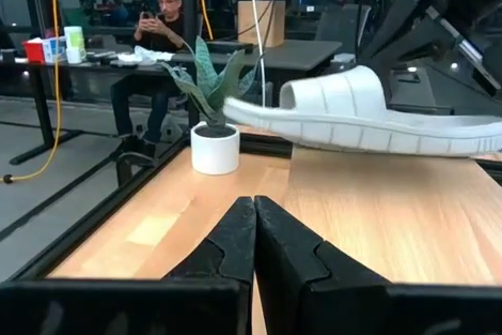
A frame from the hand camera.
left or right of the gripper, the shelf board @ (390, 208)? Right
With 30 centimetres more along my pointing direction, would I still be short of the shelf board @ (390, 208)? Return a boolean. False
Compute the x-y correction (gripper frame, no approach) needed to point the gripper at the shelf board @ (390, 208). 13.1 centimetres to the right / 8.8 centimetres down
